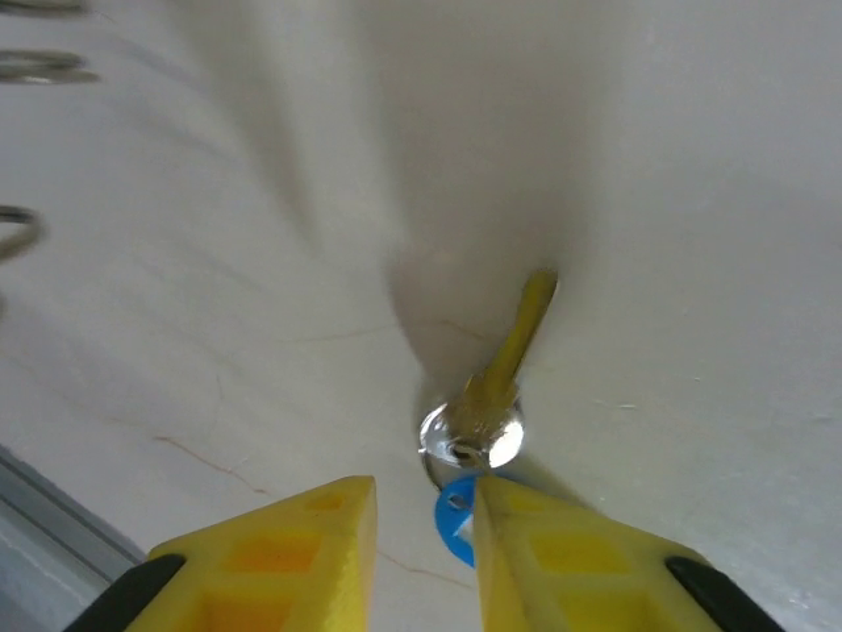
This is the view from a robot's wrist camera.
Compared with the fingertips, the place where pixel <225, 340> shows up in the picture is higher.
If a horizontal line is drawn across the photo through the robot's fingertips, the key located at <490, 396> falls above it.
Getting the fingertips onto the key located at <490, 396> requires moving 0.011 meters to the right, 0.020 meters up and 0.005 meters forward.
